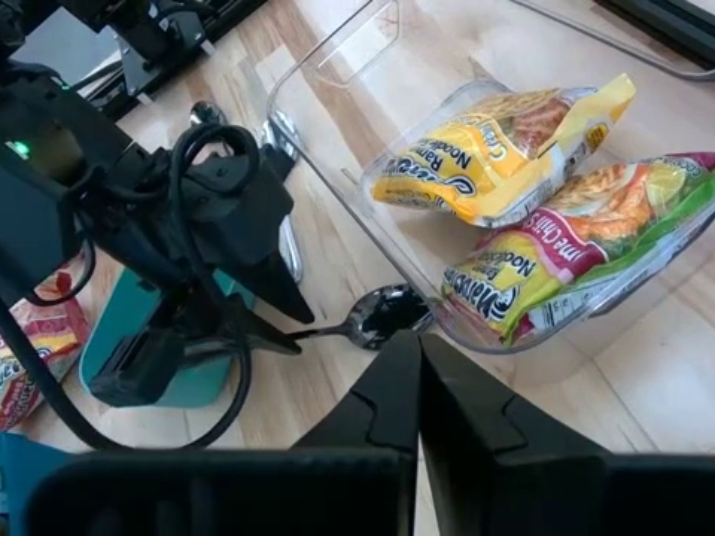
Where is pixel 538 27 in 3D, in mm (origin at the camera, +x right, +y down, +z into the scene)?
(148, -197, 390)

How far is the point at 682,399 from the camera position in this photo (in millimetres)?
239

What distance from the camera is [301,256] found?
1.312ft

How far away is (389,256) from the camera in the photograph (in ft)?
1.167

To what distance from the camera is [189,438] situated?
0.372 meters

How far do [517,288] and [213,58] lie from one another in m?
0.549

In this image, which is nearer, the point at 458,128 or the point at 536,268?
the point at 536,268

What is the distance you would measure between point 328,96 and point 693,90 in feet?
1.001

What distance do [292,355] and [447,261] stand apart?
0.407ft

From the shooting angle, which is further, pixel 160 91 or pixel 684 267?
pixel 160 91

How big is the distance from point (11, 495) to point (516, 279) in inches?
15.14

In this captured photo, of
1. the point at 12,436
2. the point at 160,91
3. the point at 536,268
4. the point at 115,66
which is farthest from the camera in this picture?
the point at 115,66

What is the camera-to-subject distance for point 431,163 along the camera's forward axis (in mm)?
281

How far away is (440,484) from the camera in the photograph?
0.270ft

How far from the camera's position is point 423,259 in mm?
344

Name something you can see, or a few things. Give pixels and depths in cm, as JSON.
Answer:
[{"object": "green noodle packet", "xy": [575, 244], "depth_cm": 20.2}]

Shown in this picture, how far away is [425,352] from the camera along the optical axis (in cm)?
9.1

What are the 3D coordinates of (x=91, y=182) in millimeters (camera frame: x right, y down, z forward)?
(-124, -40, 229)
